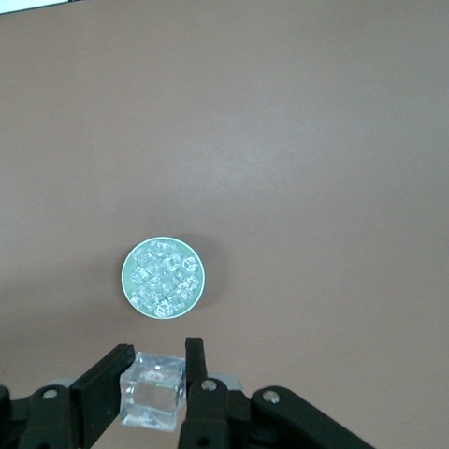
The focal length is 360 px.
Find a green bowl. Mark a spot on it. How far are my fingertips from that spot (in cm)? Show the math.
Where the fingertips would meet: at (156, 357), depth: about 16.4 cm
Green bowl: at (127, 281), depth: about 60.0 cm
Forward = object depth - fingertip depth = 60.0 - 16.4 = 43.6 cm
Right of the fingertips: about -7.6 cm
Down from the fingertips: about 3.1 cm
Distance = sqrt(forward^2 + right^2 + down^2) = sqrt(43.6^2 + (-7.6)^2 + 3.1^2) = 44.4 cm
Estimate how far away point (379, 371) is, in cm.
63.7
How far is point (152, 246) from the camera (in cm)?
59.3
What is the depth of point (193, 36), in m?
0.60
